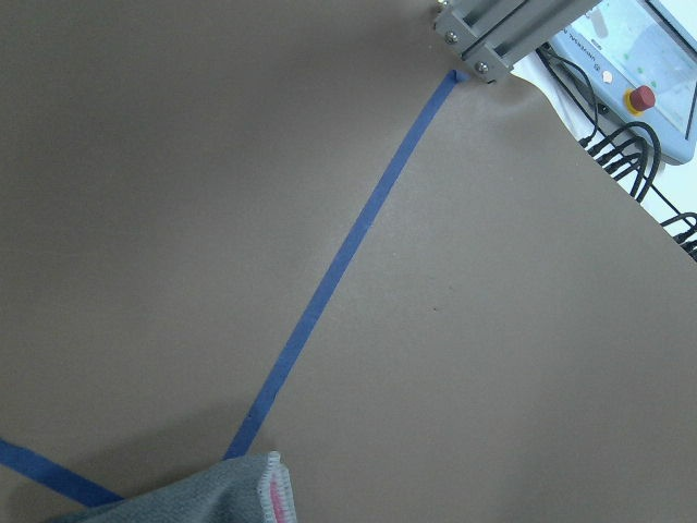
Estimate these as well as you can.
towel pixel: 234,496
